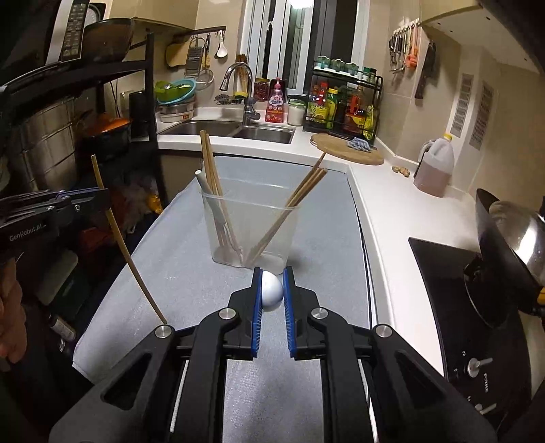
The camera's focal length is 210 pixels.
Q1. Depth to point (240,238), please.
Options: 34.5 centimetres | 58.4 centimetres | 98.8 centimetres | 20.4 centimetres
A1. 34.5 centimetres

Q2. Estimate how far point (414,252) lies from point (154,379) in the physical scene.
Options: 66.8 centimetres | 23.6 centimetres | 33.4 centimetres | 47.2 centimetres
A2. 47.2 centimetres

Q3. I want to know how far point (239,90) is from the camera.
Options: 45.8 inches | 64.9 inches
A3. 45.8 inches

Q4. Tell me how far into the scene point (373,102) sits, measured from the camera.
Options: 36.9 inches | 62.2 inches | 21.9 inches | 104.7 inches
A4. 36.9 inches

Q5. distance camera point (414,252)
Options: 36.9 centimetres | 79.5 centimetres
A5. 36.9 centimetres

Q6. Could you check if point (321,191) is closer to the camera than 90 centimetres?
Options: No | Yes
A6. Yes

